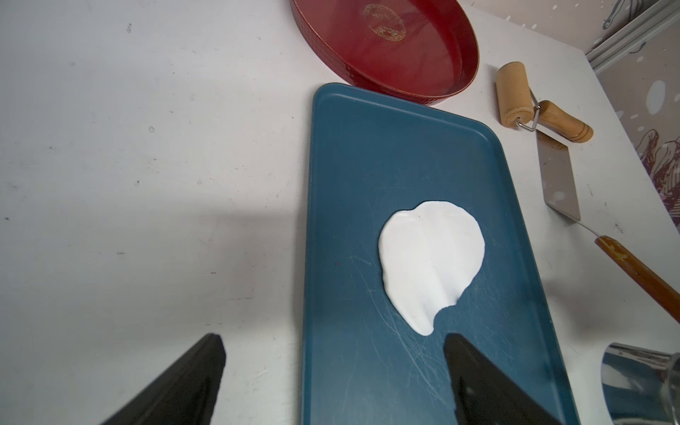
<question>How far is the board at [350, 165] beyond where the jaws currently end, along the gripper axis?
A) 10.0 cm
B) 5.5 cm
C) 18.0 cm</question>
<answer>C</answer>
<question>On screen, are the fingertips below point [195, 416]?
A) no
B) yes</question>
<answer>A</answer>
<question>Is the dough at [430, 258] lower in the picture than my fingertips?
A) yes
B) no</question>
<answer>B</answer>
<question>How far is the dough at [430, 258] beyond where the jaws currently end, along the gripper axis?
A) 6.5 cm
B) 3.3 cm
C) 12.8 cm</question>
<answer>C</answer>
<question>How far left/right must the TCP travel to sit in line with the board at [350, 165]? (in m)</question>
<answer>Right 0.015 m</answer>
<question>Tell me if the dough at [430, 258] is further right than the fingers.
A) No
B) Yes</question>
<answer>B</answer>
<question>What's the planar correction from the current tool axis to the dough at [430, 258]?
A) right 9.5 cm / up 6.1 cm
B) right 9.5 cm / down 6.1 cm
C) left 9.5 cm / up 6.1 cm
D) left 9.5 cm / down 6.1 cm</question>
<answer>B</answer>
